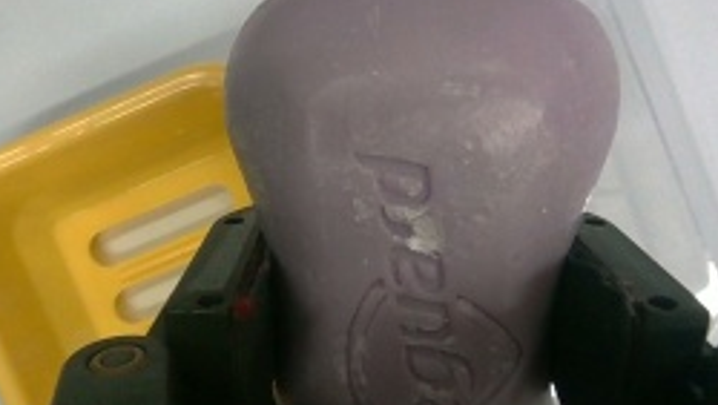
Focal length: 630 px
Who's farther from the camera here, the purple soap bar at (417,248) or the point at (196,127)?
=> The farther one is the point at (196,127).
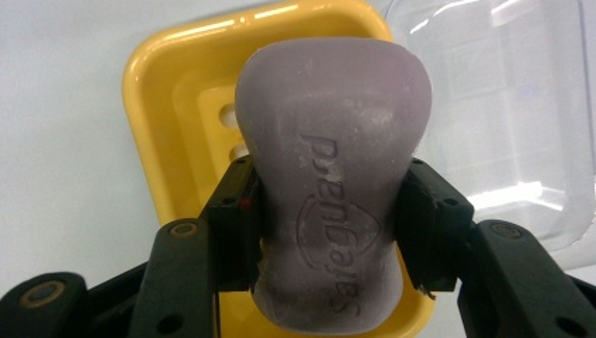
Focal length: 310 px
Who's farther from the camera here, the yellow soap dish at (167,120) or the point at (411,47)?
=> The farther one is the point at (411,47).
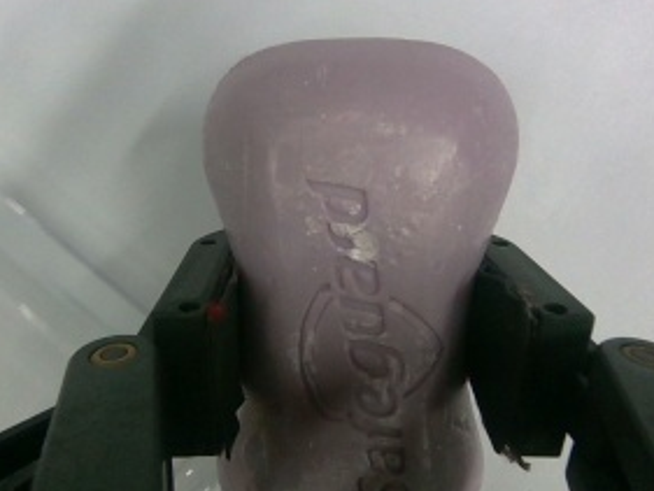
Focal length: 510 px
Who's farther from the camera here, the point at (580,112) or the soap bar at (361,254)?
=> The farther one is the point at (580,112).
